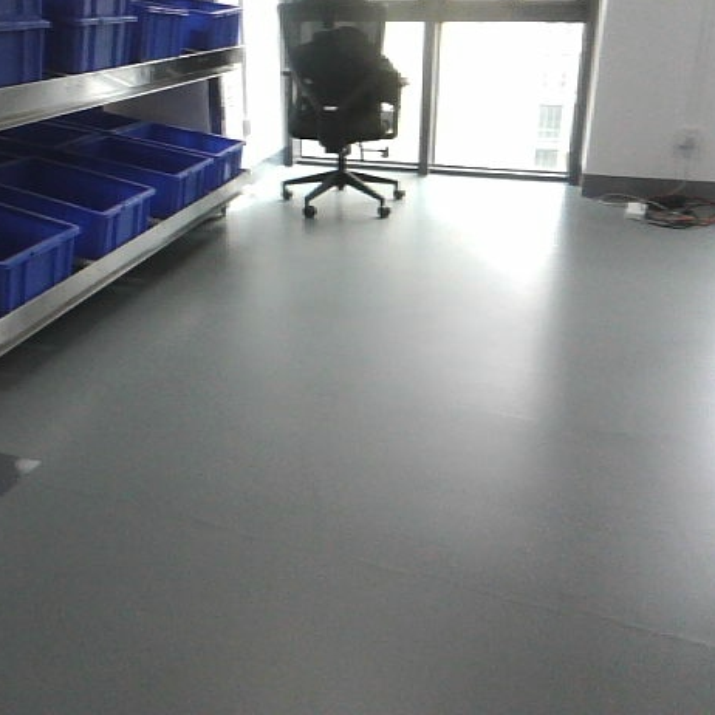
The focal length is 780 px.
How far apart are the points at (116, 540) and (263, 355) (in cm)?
86.6
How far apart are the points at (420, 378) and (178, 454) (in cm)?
70.4
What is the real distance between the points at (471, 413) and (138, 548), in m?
0.875
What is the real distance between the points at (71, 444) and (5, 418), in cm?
23.4
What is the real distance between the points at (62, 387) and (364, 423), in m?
0.825
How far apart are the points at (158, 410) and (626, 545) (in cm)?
113.6
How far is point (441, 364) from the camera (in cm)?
218.0
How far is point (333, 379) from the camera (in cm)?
208.1
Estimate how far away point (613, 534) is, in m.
1.521
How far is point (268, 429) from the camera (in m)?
1.886
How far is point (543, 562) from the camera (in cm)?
143.8
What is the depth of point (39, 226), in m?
2.291
